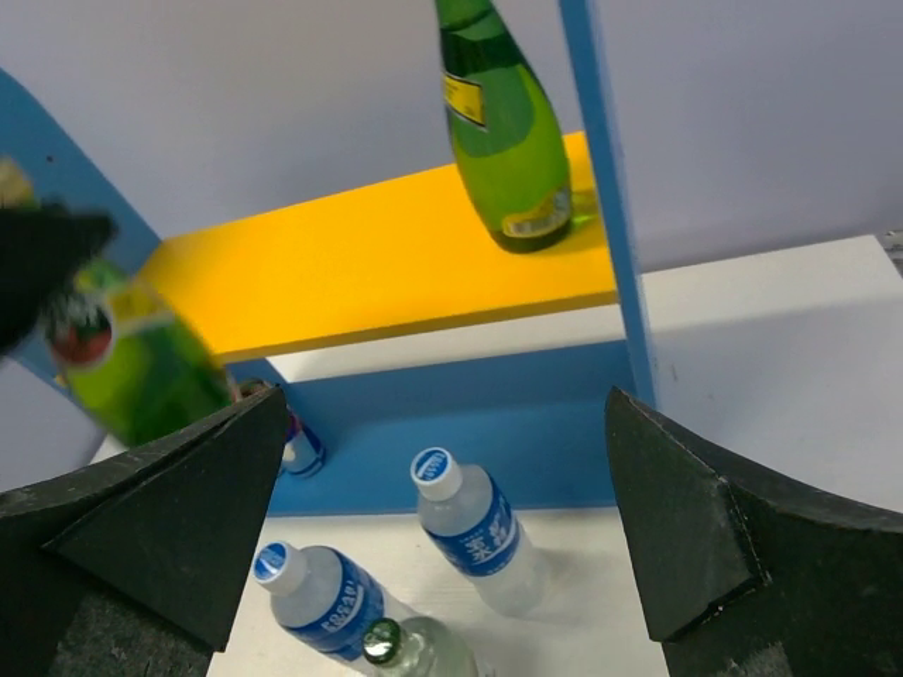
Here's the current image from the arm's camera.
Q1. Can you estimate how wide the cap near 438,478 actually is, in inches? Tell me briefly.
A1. Around 1.2 inches across.

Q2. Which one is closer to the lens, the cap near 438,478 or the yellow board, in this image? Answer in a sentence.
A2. The closer one is the cap.

